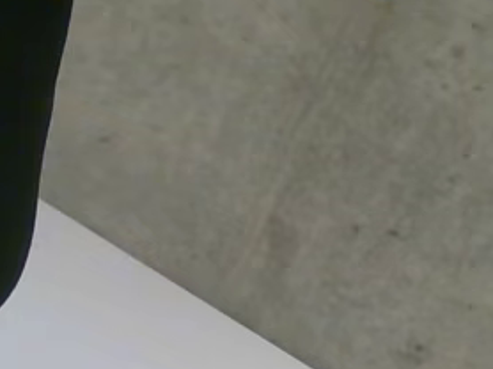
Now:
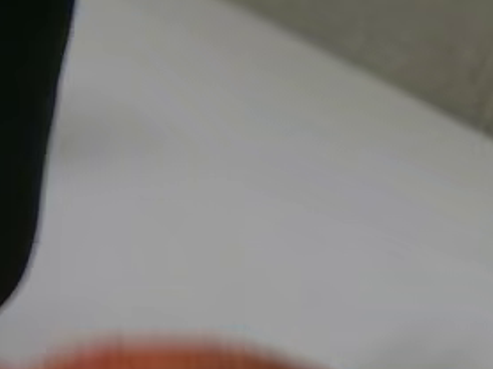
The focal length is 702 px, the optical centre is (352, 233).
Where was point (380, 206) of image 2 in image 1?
out of view
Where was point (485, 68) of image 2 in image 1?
[224, 247]
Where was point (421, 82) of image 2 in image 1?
[163, 254]
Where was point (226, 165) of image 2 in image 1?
out of view
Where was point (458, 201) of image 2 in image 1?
out of view
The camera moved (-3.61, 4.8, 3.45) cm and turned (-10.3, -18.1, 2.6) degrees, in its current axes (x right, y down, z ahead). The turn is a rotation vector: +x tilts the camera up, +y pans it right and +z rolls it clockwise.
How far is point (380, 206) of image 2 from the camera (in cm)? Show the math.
Match in image 1: out of view, so can't triangulate
Depth by eye: about 51.9 cm
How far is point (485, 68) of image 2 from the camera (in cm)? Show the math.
Match in image 1: (224, 247)
Lens distortion: small
With the camera's turn undone = (224, 247) rotated by (10.3, 18.1, -2.6) degrees = (446, 120)
Disparity in y = 120 - 68 = 52 px
Pixels from centre = 120 - 233 = -113 px
Depth = (focal length * move down - pixels from centre * move ahead) / disparity = (702 * 4.8 - (-113) * 3.45) / 52 = (3369.6 - (-389.85)) / 52 = 3759.45 / 52 = 72.3 cm
